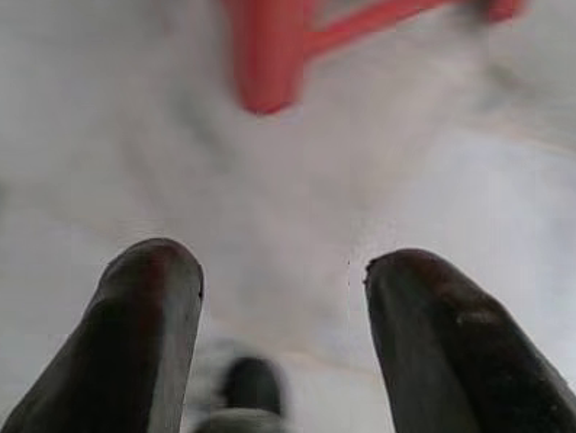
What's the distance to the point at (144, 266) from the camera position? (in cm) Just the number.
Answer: 8.4
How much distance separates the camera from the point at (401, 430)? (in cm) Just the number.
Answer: 8.7
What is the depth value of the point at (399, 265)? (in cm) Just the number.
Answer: 9.5
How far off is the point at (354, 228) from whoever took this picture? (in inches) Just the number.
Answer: 25.1
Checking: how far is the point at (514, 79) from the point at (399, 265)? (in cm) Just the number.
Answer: 62.2
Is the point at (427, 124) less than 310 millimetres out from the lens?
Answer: No.
